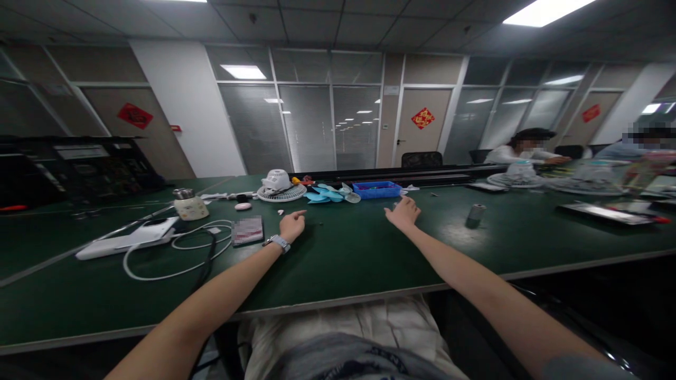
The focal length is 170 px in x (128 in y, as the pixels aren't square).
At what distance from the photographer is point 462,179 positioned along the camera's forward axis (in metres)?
0.925

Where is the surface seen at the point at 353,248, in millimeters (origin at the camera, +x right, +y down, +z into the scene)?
(33, 179, 396)

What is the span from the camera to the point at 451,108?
2995 mm

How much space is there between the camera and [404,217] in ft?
1.458

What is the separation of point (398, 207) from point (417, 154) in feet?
4.451

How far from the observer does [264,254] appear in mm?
314

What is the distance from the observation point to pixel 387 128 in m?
3.095

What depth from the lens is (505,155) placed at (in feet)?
5.432

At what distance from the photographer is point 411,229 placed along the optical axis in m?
0.410

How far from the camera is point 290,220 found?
44.3 cm

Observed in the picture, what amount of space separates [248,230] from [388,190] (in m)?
0.557

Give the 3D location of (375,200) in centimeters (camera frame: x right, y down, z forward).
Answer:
(15.5, 4.4, 71.8)

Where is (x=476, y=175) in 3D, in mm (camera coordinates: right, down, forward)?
(883, -144, 1067)

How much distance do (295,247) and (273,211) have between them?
30.0 cm

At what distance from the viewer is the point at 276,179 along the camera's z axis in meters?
0.681
